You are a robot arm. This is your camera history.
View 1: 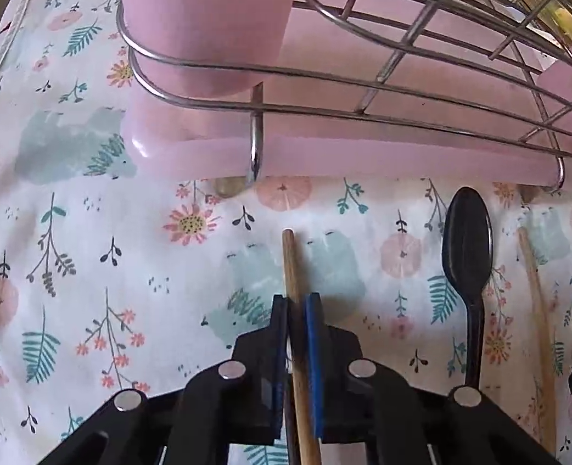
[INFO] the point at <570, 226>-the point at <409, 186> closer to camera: The point at <409, 186>.
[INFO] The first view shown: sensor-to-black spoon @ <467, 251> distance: 142 mm.
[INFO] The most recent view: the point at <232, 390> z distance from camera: 76 mm.
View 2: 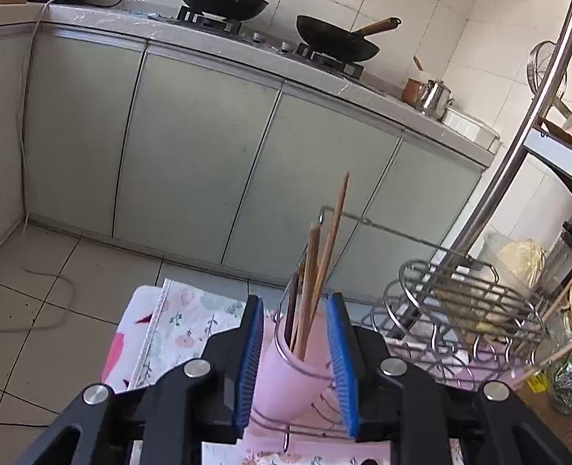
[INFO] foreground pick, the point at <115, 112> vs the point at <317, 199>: The point at <115, 112>.
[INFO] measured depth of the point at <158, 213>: 1040 mm.
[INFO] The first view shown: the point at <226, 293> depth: 128 mm.
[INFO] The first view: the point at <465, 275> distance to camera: 140 mm.
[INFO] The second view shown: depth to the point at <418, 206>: 1120 mm.
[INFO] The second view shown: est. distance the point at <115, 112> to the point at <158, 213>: 353 mm.
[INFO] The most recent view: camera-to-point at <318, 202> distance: 1075 mm.
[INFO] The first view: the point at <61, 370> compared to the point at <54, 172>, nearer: The point at <61, 370>.
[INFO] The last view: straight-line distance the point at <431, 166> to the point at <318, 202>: 403 mm.
